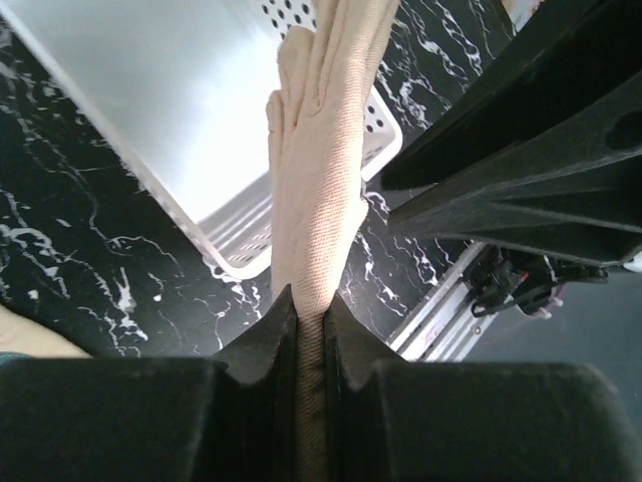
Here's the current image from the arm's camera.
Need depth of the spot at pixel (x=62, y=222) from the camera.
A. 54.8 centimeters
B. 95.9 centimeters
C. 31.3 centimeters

C

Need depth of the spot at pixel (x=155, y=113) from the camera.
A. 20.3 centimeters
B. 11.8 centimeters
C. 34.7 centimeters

C

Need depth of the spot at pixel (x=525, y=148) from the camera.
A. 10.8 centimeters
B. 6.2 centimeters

A

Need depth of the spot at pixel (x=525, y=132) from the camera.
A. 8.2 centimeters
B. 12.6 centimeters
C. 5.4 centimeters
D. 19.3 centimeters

B

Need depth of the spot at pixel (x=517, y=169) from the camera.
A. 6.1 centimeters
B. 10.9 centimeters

B

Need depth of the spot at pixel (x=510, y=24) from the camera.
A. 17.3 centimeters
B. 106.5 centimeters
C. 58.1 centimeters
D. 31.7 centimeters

C

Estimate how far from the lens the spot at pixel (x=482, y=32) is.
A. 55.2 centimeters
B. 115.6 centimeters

A

